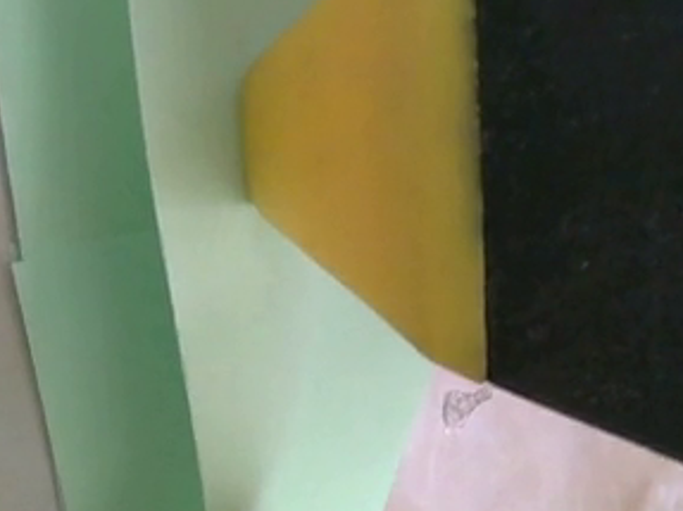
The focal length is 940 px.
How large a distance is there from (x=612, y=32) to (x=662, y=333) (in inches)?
0.69

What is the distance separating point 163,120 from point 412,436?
0.06 m

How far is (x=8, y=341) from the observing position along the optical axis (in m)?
0.10

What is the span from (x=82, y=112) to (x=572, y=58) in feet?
0.21

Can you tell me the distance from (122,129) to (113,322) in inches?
0.87

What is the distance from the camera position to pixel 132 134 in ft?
0.36

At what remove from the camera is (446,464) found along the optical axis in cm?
14.9

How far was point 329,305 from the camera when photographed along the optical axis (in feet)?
0.43

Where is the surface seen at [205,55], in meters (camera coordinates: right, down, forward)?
(-0.017, -0.025, 0.117)

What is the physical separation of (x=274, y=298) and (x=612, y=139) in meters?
0.07

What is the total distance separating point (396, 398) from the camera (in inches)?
5.54

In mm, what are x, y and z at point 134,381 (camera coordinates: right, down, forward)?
(-24, 14, 107)

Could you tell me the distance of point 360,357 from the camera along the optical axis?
0.14 metres

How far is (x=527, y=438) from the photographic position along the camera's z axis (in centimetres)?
16.7

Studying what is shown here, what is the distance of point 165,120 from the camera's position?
112 mm

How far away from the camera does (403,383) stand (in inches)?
5.59

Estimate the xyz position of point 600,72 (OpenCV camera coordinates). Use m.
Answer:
(0.015, -0.010, 0.053)
